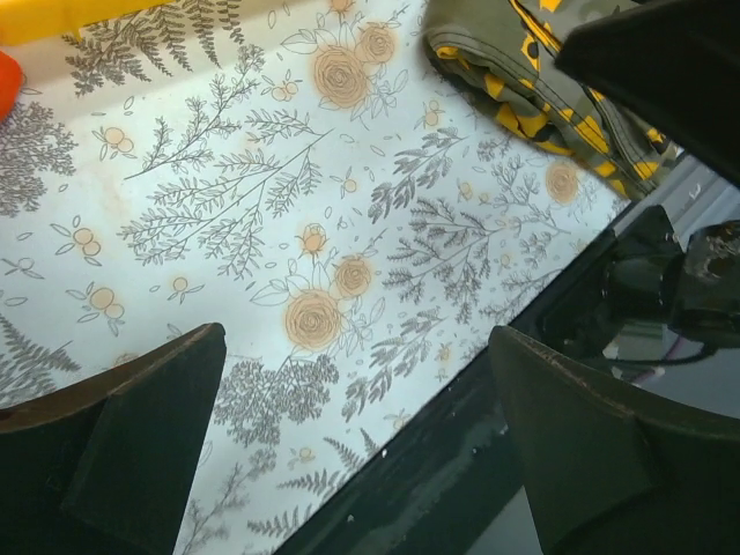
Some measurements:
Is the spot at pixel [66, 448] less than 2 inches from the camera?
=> Nope.
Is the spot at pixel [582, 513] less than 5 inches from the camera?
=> Yep.
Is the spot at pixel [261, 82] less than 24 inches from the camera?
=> Yep.
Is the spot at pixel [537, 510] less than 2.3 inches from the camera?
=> Nope.
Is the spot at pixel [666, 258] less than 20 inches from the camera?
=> Yep.
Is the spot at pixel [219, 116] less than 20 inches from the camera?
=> Yep.
